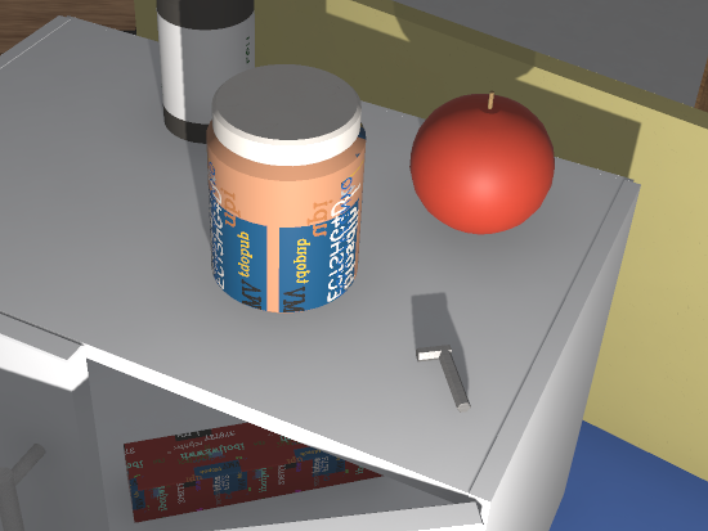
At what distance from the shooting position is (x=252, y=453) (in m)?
0.871

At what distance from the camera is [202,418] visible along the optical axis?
944 millimetres

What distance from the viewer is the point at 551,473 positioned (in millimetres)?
763

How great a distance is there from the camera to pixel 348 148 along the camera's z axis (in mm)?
569

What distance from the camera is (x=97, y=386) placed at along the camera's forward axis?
96.6 centimetres

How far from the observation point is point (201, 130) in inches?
28.63

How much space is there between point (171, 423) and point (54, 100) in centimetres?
29.8

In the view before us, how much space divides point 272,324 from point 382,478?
1.087 feet

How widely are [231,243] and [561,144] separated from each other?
13.24 inches

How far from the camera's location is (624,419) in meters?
0.949

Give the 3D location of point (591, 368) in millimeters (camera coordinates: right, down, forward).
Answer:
(162, 70, 797)

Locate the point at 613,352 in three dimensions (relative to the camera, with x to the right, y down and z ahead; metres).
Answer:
(0.204, 0.069, 0.918)

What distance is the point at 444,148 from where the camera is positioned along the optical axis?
2.074 feet

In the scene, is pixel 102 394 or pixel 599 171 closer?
pixel 599 171

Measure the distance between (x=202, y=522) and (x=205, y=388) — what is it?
0.323 m
